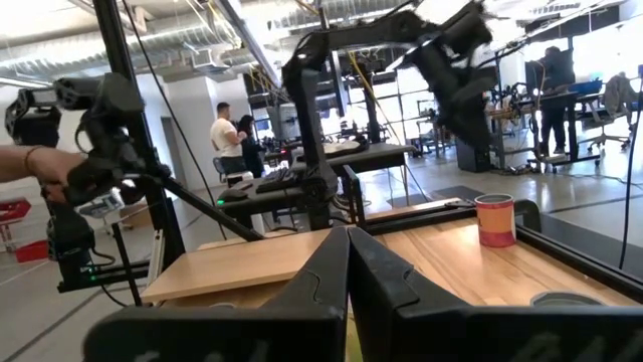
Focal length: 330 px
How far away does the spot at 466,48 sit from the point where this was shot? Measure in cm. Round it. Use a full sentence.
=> The spot at 466,48 sits 54 cm from the camera.
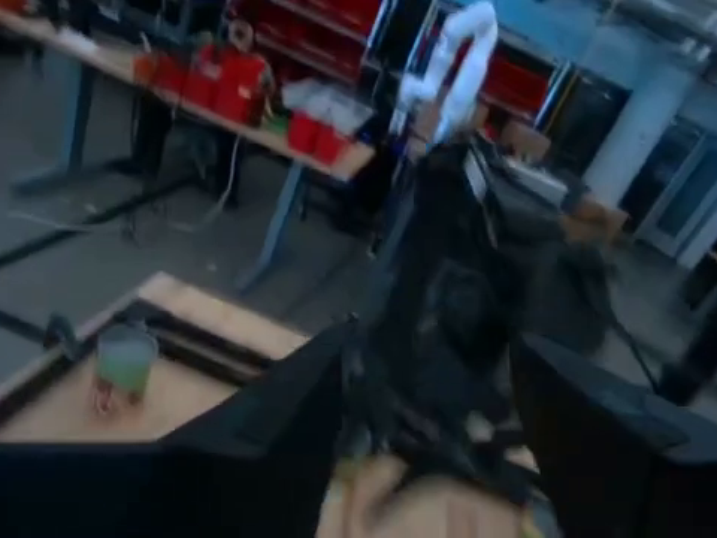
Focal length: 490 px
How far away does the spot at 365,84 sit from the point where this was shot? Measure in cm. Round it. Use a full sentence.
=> The spot at 365,84 sits 427 cm from the camera.
